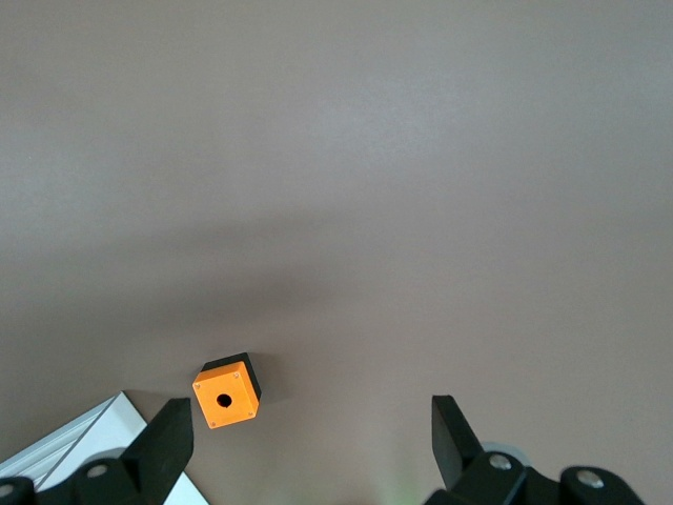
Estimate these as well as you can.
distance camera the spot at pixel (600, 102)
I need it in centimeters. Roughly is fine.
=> 57 cm
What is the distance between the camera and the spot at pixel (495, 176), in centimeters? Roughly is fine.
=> 59 cm
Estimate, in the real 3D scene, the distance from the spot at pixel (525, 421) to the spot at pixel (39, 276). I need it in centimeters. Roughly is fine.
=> 80 cm
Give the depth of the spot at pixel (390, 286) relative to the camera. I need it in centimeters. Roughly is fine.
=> 62 cm
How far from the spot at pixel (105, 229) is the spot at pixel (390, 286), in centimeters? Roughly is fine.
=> 43 cm
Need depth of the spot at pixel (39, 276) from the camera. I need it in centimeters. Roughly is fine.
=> 60 cm
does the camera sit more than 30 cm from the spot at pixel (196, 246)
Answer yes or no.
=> yes
